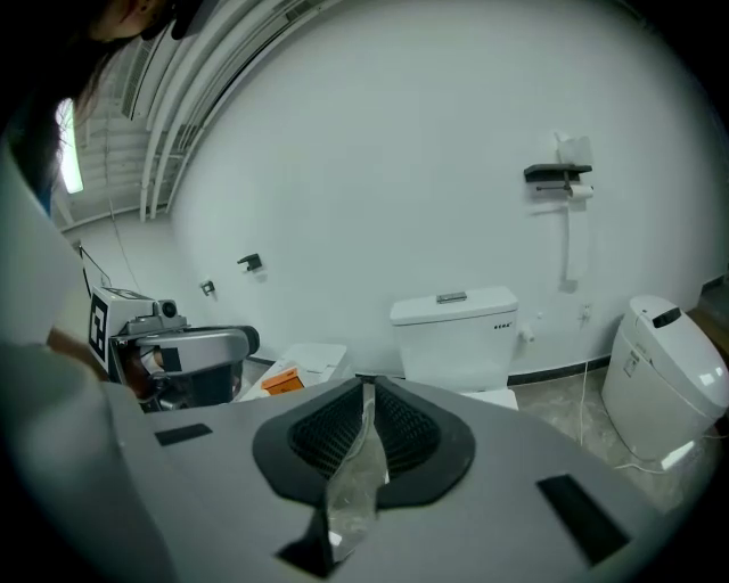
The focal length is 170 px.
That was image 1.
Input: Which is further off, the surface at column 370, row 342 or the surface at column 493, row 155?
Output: The surface at column 370, row 342
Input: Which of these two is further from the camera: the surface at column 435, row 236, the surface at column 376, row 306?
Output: The surface at column 376, row 306
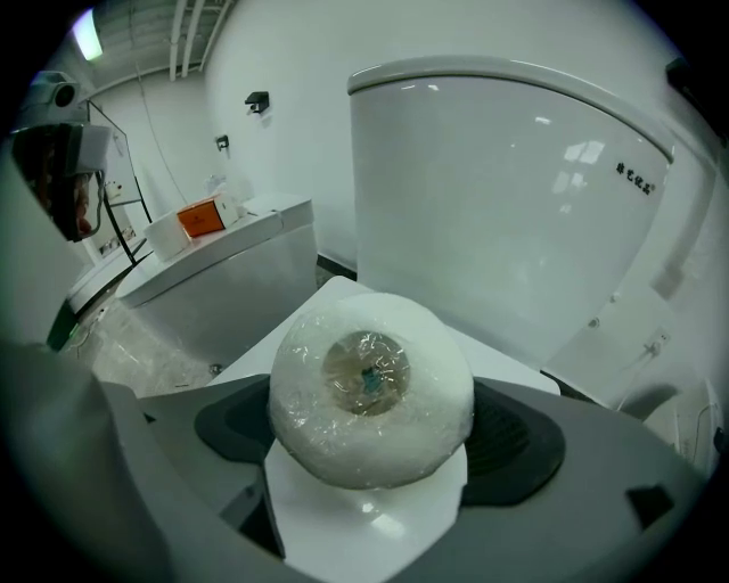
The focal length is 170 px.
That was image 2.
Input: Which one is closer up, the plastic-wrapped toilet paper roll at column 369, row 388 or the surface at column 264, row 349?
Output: The plastic-wrapped toilet paper roll at column 369, row 388
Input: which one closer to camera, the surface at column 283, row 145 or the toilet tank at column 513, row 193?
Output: The toilet tank at column 513, row 193
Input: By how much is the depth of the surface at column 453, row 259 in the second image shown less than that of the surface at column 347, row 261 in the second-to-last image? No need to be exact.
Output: 0.68 m
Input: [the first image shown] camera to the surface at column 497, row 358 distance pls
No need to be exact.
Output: 0.42 m
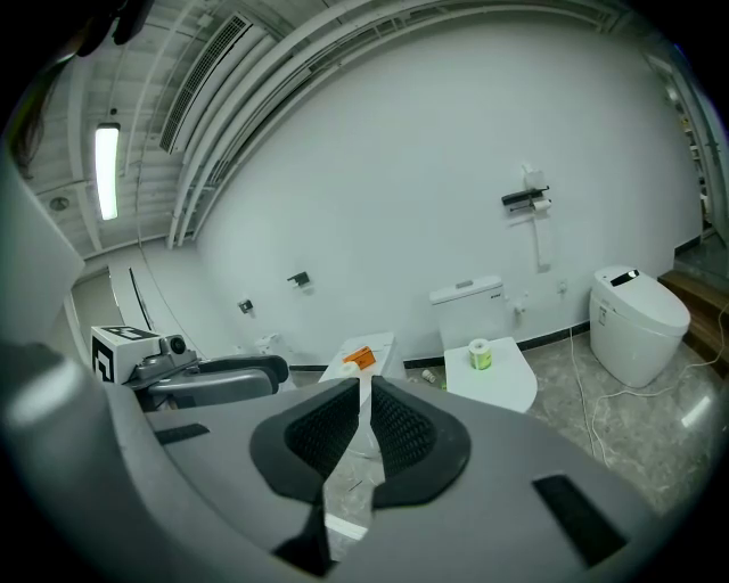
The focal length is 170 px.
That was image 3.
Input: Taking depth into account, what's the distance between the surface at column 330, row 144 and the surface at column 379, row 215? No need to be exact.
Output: 0.68 m
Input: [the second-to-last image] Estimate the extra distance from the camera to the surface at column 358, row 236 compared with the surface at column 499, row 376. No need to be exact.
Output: 0.12 m
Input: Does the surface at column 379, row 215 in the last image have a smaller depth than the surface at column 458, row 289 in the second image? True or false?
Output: False
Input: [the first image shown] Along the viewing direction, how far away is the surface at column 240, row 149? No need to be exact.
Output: 0.85 m
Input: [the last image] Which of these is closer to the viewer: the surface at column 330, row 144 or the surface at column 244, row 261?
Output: The surface at column 330, row 144
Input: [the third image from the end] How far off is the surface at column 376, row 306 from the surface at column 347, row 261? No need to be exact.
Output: 0.28 m
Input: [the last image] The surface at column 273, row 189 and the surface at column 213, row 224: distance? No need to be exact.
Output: 1.36 m
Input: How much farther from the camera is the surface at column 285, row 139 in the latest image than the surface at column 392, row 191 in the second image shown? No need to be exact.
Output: 0.93 m
